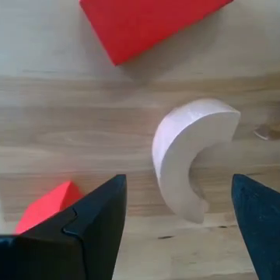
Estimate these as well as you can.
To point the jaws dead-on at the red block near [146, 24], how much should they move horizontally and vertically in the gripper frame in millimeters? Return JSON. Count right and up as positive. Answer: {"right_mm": -16, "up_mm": 65}
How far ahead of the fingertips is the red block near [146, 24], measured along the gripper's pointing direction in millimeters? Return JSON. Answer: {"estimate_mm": 26}
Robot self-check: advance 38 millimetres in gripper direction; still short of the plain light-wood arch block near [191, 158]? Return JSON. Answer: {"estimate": false}
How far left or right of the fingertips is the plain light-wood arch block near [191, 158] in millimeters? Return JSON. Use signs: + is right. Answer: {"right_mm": 7}
